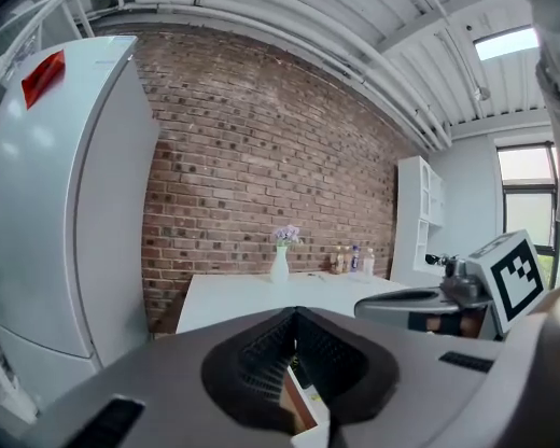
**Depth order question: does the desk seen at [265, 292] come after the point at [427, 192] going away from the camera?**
no

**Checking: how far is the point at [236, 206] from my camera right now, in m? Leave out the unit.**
0.943

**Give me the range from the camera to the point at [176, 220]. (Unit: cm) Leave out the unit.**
81.9

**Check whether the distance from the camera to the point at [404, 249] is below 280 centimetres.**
yes

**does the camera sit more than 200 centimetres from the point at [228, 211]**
no

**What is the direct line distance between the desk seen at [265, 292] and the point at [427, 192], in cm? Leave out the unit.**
185.2

